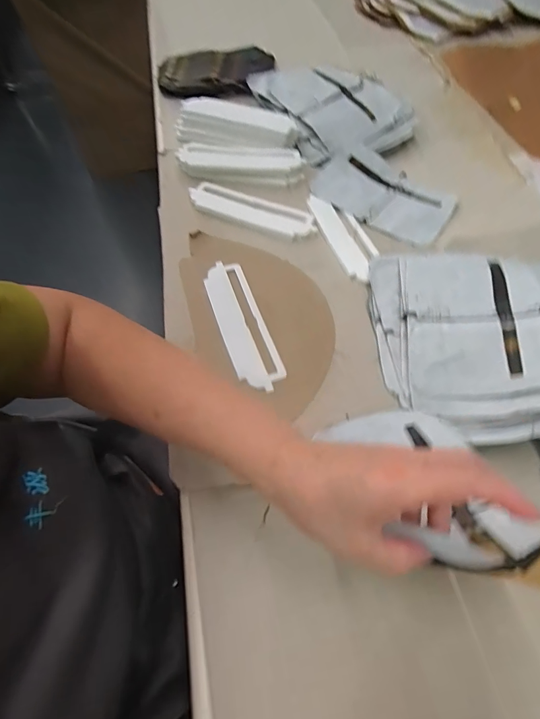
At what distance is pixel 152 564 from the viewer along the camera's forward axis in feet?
1.39

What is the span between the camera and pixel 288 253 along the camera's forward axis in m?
0.53

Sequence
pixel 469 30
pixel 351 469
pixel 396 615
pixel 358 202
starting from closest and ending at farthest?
pixel 351 469
pixel 396 615
pixel 358 202
pixel 469 30

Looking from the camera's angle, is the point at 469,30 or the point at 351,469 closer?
the point at 351,469

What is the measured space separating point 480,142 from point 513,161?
0.06 m

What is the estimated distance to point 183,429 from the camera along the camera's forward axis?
0.28 meters

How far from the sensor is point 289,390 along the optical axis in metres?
0.43

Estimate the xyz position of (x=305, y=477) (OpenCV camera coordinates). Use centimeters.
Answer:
(2.2, 7.3, 25.1)

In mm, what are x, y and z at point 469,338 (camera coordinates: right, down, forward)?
(204, -22, 410)

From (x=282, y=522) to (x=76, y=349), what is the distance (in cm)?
22.8

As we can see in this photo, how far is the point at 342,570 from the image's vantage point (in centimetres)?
34.0

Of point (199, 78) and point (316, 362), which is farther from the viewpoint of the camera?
point (199, 78)

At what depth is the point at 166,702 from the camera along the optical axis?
40.8 centimetres

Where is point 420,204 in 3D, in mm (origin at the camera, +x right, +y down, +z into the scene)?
(214, -220, 572)

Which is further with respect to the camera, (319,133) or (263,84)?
(263,84)

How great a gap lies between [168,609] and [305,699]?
193mm

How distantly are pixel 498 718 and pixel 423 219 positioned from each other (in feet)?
1.73

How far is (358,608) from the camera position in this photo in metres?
0.33

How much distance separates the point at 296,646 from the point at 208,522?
120mm

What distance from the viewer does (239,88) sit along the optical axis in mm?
706

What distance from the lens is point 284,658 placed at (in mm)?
315

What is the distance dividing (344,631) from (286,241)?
43.3cm

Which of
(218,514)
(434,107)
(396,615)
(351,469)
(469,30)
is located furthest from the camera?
(469,30)
